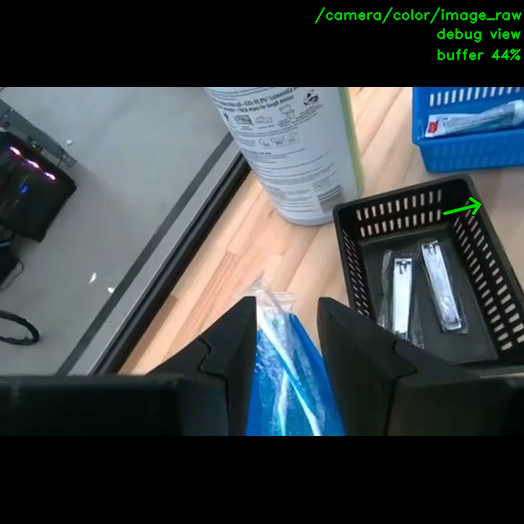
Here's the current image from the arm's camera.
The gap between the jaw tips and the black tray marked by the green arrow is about 22.1cm.
